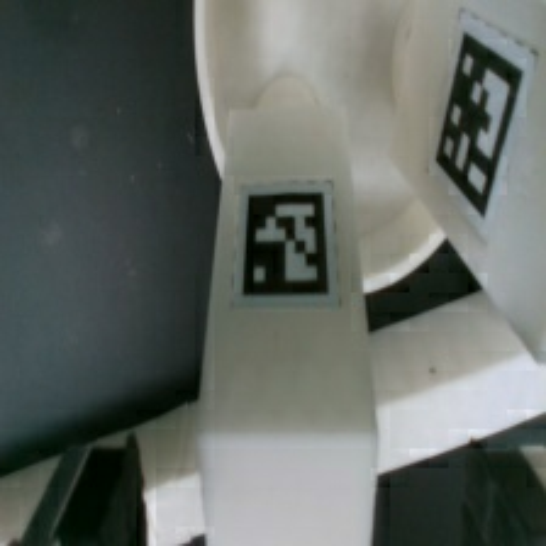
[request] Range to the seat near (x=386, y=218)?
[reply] 160 millimeters
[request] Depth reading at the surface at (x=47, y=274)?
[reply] 177 millimeters
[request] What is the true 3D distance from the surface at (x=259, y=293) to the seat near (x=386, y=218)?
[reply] 86 millimeters
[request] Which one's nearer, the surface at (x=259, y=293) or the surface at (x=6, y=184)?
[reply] the surface at (x=259, y=293)
